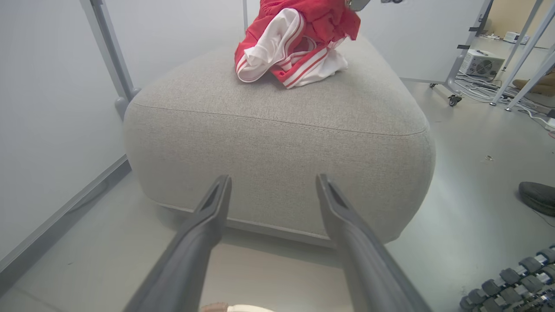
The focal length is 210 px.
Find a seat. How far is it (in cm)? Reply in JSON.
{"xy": [278, 143], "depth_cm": 31.4}
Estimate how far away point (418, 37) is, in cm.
118.5
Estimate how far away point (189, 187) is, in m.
0.394
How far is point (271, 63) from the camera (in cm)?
32.5
